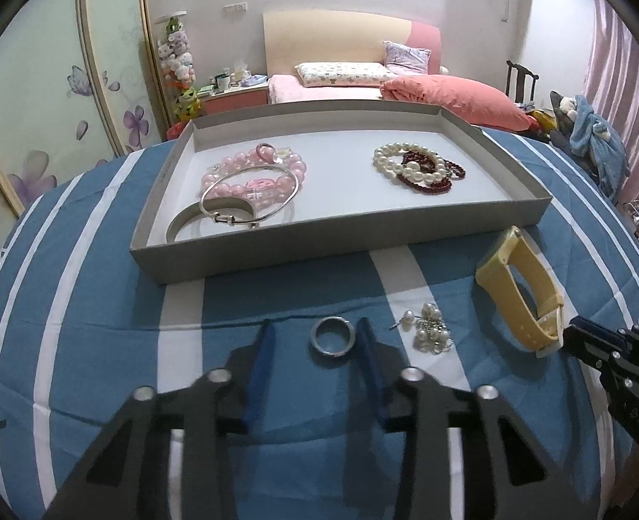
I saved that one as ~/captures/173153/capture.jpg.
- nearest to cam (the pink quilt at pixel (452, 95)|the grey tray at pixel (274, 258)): the grey tray
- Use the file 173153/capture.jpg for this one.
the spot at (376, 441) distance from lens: 92mm
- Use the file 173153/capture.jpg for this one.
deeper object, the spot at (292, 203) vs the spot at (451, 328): the spot at (292, 203)
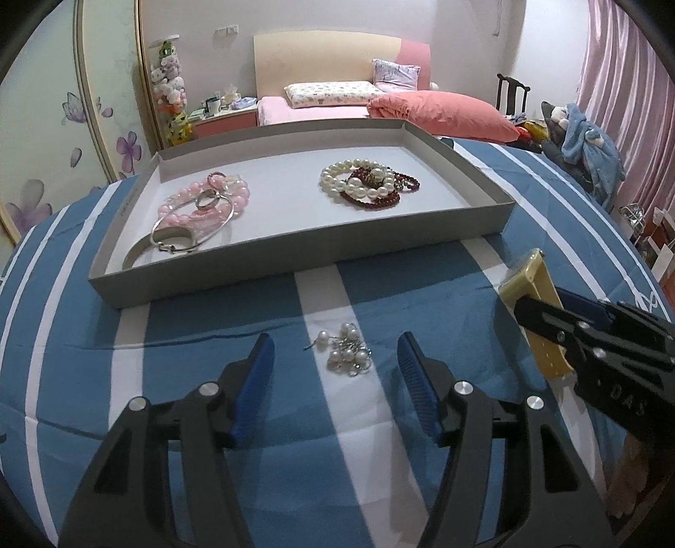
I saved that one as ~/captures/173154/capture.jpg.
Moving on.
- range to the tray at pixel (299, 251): 148mm
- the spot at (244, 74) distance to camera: 1426mm
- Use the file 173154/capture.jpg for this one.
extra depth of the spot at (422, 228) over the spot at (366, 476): 73mm
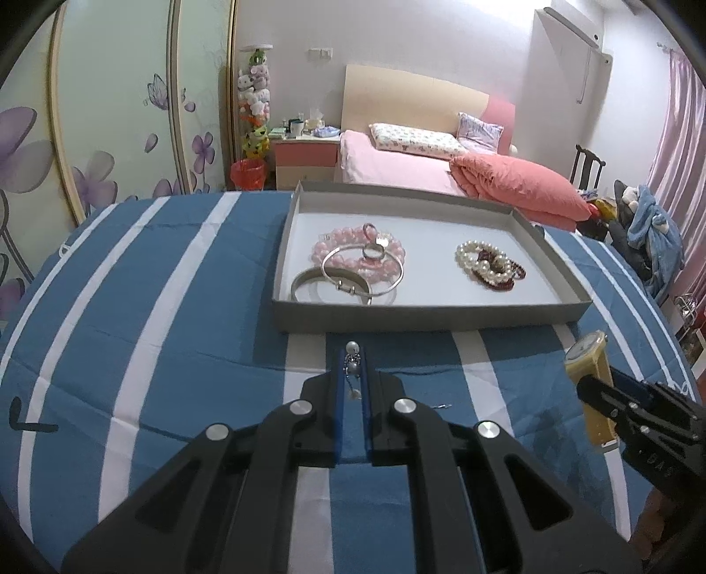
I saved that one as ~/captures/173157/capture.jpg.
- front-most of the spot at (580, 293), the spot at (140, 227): the spot at (580, 293)
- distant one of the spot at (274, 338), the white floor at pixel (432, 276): the white floor at pixel (432, 276)
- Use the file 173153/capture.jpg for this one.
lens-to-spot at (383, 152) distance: 229mm
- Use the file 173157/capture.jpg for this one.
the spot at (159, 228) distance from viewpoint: 285mm
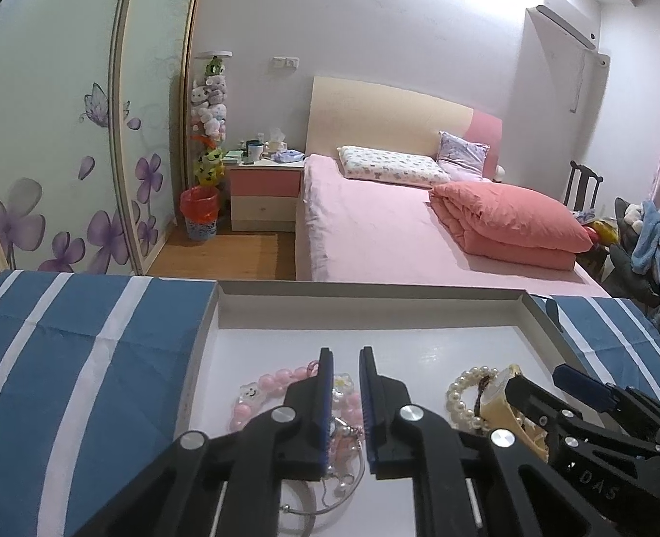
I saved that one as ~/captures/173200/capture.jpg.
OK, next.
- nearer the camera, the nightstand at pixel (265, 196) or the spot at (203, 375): the spot at (203, 375)
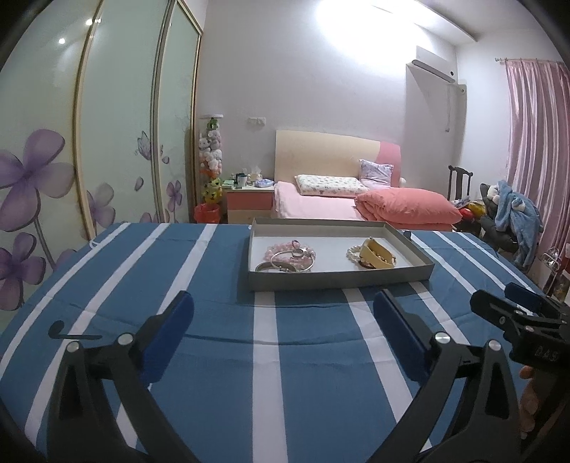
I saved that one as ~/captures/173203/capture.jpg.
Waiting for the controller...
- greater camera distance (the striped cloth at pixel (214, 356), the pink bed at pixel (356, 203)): the pink bed
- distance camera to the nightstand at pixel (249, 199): 2039mm
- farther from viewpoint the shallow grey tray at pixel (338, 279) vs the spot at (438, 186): the spot at (438, 186)
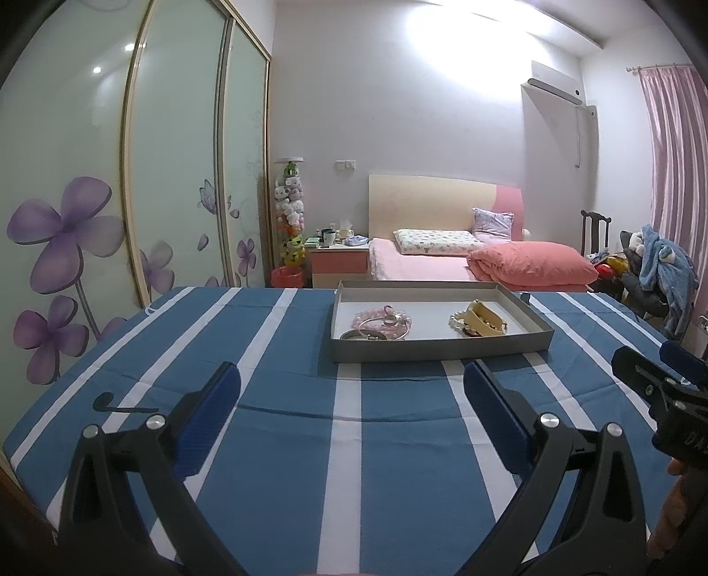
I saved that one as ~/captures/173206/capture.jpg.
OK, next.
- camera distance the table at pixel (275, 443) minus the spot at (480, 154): -1860mm
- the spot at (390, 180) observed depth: 2150mm
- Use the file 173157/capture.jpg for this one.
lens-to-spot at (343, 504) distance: 115mm
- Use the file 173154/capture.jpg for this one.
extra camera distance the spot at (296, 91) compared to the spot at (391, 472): 1304mm
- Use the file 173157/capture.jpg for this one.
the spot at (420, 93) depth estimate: 1634mm
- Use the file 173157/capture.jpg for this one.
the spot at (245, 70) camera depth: 1328mm
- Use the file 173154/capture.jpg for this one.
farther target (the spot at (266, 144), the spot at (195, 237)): the spot at (266, 144)
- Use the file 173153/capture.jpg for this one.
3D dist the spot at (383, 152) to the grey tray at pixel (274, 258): 158mm
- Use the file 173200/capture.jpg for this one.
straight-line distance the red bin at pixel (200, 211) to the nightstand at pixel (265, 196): 414mm
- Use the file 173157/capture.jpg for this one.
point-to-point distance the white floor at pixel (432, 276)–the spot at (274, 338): 162mm
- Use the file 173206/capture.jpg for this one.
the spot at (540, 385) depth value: 264mm
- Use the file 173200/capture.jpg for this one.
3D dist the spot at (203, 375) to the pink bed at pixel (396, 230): 1060mm
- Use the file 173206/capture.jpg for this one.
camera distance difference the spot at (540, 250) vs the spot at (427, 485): 1064mm
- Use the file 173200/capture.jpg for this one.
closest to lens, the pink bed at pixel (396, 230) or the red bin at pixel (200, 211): the pink bed
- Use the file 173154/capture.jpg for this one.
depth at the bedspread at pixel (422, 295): 154mm
